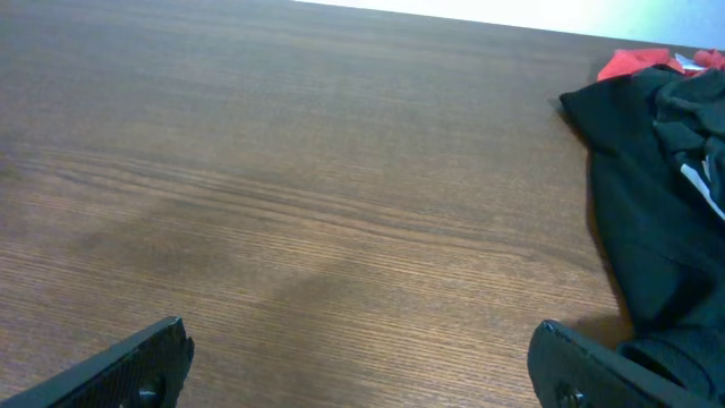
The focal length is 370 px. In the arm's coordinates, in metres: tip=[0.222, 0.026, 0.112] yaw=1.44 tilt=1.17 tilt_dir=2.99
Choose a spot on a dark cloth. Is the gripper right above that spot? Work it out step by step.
Dark cloth: at (660, 228)
Spot straight below the gripper: below the image
Offset right in the image ≈ 0.223 m
Offset up in the image ≈ 0.128 m
Image right, in the arm's axes = (cos(yaw), sin(yaw)) = (cos(1.44), sin(1.44)) = (0.130, 0.991)
Image up, in the arm's axes = (-sin(yaw), cos(yaw)) = (-0.991, 0.130)
Move = offset right × image right + offset up × image up = 0.223 × (0.130, 0.991) + 0.128 × (-0.991, 0.130) = (-0.098, 0.238) m
Target = tip + move = (0.222, 0.026) + (-0.098, 0.238) = (0.124, 0.264) m
Distance to move = √((-0.098)² + 0.238²) = 0.257 m
Lined up (within 0.02 m)? 0.257 ≥ 0.02, so no
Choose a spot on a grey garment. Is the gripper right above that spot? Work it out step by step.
Grey garment: at (691, 96)
Spot straight below the gripper: below the image
Offset right in the image ≈ 0.312 m
Offset up in the image ≈ 0.268 m
Image right, in the arm's axes = (cos(yaw), sin(yaw)) = (cos(1.44), sin(1.44)) = (0.130, 0.991)
Image up, in the arm's axes = (-sin(yaw), cos(yaw)) = (-0.991, 0.130)
Move = offset right × image right + offset up × image up = 0.312 × (0.130, 0.991) + 0.268 × (-0.991, 0.130) = (-0.225, 0.344) m
Target = tip + move = (0.222, 0.026) + (-0.225, 0.344) = (-0.003, 0.370) m
Distance to move = √((-0.225)² + 0.344²) = 0.411 m
Lined up (within 0.02 m)? 0.411 ≥ 0.02, so no
